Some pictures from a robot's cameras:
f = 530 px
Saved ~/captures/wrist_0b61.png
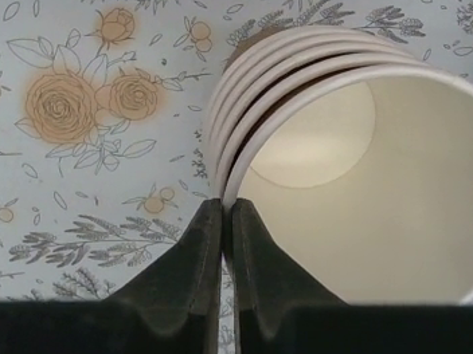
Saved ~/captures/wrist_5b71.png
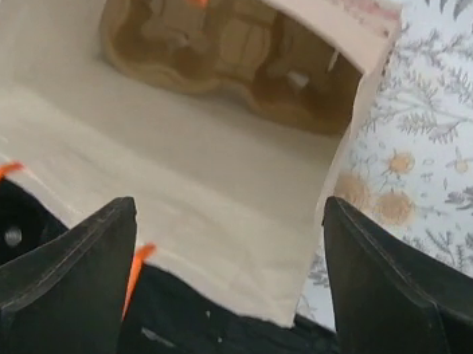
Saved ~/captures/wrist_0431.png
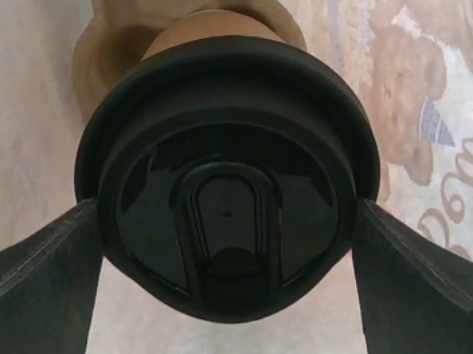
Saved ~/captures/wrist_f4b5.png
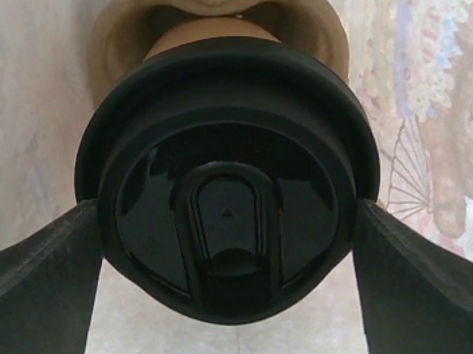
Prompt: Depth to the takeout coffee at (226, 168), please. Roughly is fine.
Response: About 135 millimetres from the camera.

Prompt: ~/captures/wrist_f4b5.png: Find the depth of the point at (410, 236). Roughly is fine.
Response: The depth is 115 millimetres.

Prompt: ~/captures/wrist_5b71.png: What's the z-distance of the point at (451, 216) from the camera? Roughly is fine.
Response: Roughly 431 millimetres.

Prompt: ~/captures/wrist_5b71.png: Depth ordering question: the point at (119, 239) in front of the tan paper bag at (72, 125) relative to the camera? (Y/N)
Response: Y

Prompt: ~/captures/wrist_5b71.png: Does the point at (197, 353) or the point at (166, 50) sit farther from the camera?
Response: The point at (197, 353), I'd say.

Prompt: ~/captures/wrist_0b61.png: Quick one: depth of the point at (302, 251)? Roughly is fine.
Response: Maybe 200 millimetres.

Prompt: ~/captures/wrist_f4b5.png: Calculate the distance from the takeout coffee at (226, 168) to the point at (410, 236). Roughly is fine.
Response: Straight line: 47 millimetres.

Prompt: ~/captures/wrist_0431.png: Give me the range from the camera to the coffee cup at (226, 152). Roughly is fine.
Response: Maybe 132 millimetres.

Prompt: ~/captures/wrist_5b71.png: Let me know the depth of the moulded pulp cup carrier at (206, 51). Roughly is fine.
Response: The depth is 402 millimetres.

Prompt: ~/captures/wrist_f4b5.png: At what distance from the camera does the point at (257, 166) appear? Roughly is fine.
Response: Estimated at 137 millimetres.

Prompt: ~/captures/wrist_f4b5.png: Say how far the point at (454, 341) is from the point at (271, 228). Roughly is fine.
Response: They're about 68 millimetres apart.

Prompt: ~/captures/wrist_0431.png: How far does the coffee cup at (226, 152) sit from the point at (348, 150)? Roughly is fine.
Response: It comes to 35 millimetres.

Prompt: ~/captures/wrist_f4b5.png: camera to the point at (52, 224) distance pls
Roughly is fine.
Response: 122 millimetres.

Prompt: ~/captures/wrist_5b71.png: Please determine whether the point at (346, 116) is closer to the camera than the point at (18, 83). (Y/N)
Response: N

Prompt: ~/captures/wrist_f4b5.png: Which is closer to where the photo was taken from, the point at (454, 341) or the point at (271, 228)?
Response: The point at (454, 341), it seems.

